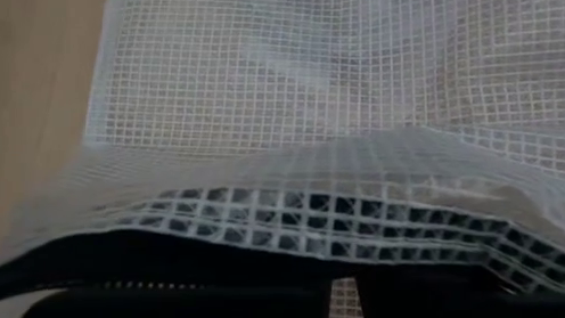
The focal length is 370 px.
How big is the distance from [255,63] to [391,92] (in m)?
0.05

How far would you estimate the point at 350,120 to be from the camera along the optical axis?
0.13 metres

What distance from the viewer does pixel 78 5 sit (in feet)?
0.50

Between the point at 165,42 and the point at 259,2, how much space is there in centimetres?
3.9

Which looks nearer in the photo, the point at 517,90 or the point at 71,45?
the point at 517,90

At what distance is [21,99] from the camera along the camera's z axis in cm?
14.2

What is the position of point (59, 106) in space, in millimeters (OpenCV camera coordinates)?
(-82, -19, 141)

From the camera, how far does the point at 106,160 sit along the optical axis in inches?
5.30

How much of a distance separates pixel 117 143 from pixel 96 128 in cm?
1.0

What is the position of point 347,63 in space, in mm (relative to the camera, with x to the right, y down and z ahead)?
(24, -35, 133)

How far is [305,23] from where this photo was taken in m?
0.14

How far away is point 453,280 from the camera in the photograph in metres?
0.06

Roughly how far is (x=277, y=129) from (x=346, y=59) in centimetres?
3.6

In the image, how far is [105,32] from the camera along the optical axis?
0.484 ft

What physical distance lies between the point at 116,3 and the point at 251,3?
0.178 feet

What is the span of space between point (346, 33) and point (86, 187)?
10.7cm

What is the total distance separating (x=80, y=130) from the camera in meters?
0.14

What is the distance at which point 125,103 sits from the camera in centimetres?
14.0

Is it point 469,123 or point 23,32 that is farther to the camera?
point 23,32

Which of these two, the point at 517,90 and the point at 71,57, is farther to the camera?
the point at 71,57

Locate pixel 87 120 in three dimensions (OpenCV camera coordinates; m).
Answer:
(-0.071, -0.014, 0.139)
